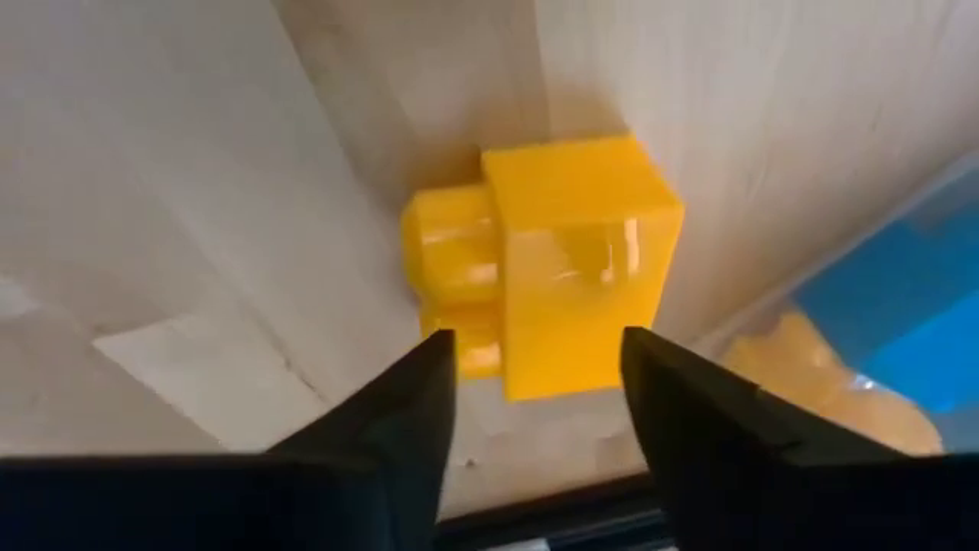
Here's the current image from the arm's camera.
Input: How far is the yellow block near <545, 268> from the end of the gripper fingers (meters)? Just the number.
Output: 0.021
